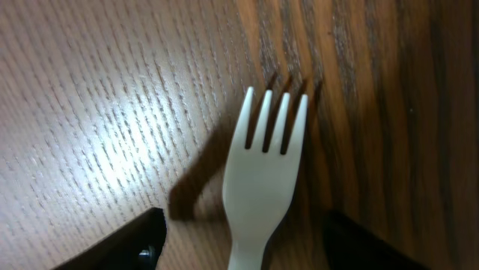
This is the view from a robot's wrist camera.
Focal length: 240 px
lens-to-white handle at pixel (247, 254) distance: 10 cm.
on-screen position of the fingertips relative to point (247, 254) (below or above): Above.
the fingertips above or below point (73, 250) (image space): Above.
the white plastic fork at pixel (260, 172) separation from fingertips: 2 cm.
